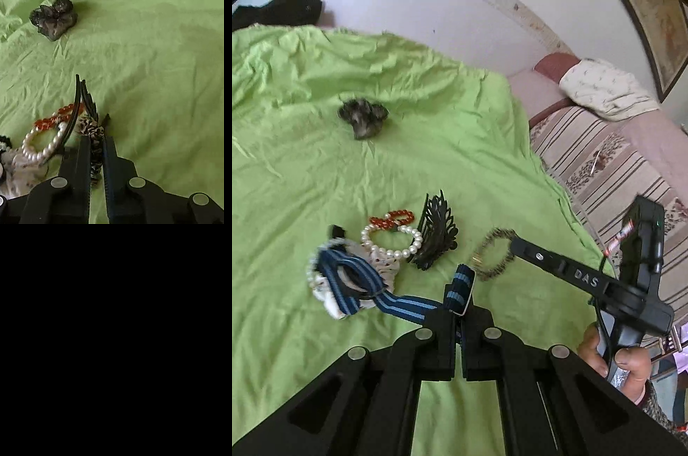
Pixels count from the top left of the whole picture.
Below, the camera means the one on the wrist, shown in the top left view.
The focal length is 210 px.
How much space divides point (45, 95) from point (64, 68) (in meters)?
0.052

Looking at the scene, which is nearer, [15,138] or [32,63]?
[15,138]

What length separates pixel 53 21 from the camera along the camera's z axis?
35.6 centimetres

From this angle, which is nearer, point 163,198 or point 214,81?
point 163,198

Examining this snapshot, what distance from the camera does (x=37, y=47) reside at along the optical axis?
0.386 metres

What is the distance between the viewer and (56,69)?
313mm

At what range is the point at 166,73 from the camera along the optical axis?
228 mm

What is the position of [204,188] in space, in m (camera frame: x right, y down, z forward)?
(0.077, 0.064, 0.150)

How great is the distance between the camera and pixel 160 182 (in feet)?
0.552

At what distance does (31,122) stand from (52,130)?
42 mm

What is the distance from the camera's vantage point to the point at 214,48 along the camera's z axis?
0.700 ft

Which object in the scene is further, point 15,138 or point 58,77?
point 58,77

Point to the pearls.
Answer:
(43, 145)

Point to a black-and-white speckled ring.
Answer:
(95, 135)

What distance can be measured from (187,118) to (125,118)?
6.6 centimetres

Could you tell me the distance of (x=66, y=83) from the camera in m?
0.290

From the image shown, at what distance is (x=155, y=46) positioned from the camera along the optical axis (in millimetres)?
258

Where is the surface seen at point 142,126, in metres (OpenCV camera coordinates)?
(0.031, 0.015, 0.207)

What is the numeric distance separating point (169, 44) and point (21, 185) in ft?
0.812
